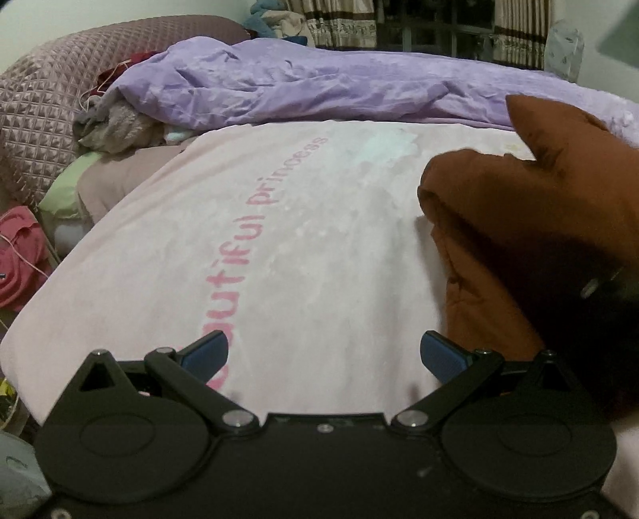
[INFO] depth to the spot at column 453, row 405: 0.065 meters
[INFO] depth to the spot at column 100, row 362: 0.073 meters
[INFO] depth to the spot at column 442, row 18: 2.279 meters
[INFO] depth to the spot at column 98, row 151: 0.727 meters
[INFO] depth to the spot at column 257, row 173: 0.424 meters
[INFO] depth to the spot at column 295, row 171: 0.416 meters
